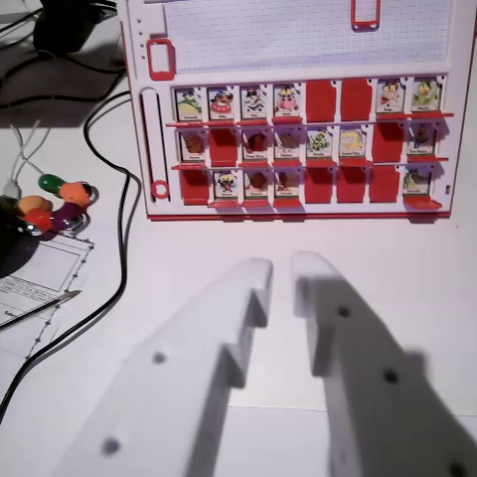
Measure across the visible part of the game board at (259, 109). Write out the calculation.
Real size ≈ 30.3 cm
Edge pixels: (134, 109), (464, 109)
Size in pixels = 464 - 134 = 330 px
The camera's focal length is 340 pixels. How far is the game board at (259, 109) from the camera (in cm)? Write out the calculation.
Distance = focal length × real size / size in pixels = 340 × 30.3 / 330 = 31.2 cm
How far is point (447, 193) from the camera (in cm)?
33.3
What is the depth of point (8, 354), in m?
0.320
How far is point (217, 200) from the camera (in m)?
0.356
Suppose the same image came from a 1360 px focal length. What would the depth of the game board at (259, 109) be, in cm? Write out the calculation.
Distance = focal length × real size / size in pixels = 1360 × 30.3 / 330 = 124.9 cm
